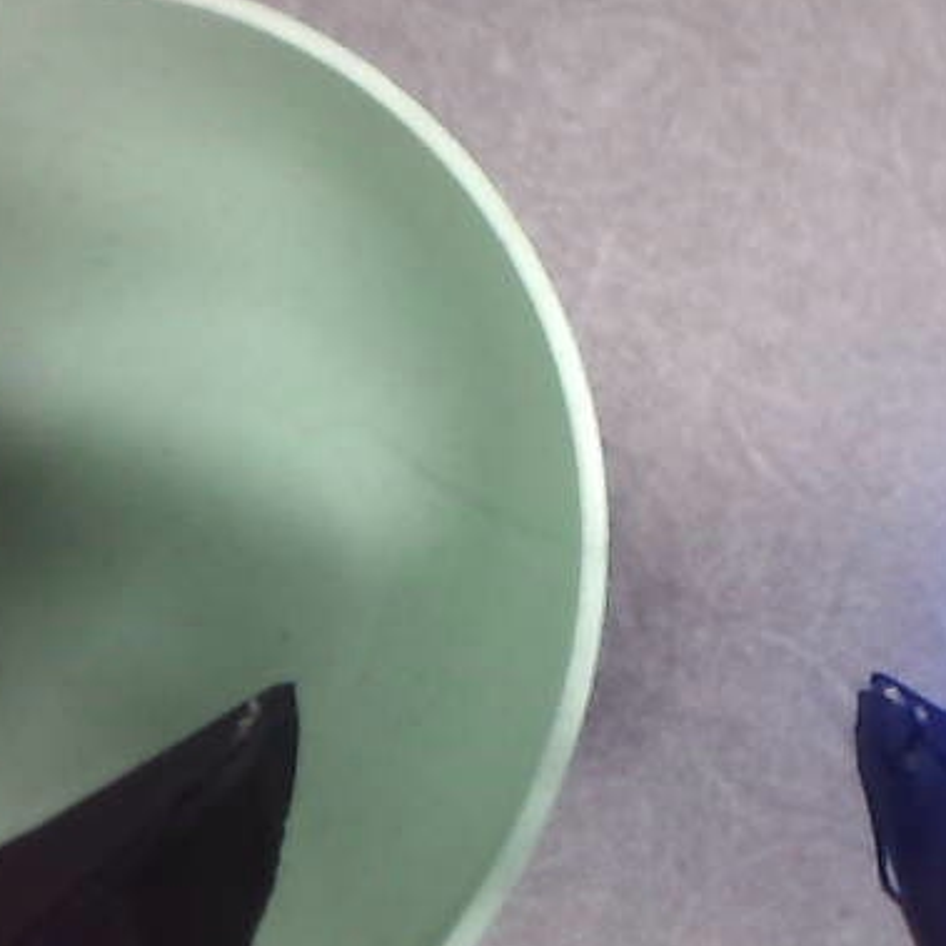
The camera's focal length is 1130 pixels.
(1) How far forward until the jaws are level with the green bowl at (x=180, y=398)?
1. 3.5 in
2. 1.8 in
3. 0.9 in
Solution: 1
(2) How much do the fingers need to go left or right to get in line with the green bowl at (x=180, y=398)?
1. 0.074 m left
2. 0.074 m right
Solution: 1
